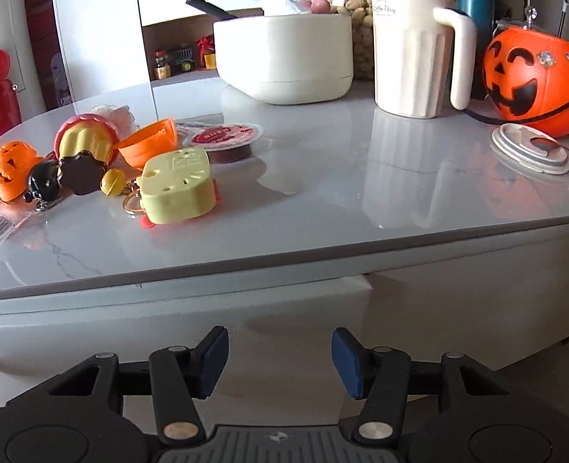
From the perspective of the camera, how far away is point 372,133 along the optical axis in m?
0.262

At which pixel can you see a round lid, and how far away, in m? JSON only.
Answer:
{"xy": [532, 149], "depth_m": 0.225}

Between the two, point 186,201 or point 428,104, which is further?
point 428,104

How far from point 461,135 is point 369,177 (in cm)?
14.0

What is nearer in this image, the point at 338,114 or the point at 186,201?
the point at 186,201

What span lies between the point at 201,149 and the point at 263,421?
0.666 feet

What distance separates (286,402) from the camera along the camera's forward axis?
215mm

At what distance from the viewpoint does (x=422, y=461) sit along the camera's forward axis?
43 millimetres

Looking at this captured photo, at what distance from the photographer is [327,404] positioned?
0.736ft

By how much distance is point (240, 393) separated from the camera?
0.666 feet

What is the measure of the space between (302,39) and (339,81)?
6.0 centimetres

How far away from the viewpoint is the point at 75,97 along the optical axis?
1252mm

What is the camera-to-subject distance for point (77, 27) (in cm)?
105.5

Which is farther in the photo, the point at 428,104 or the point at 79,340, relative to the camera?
the point at 428,104

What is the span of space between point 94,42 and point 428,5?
147.2cm

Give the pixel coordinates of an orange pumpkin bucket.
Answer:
[536, 76]

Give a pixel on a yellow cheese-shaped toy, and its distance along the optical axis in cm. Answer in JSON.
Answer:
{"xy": [178, 191], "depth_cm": 14.5}

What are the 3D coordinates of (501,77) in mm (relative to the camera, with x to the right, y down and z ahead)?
(232, -170, 271)

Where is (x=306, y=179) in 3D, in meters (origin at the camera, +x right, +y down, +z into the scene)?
(0.013, -0.032, 0.200)

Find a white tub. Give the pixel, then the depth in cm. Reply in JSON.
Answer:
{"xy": [284, 58], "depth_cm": 29.2}

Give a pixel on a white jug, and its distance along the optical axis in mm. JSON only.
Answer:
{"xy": [417, 54], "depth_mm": 252}

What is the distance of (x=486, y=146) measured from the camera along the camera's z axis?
24.8cm
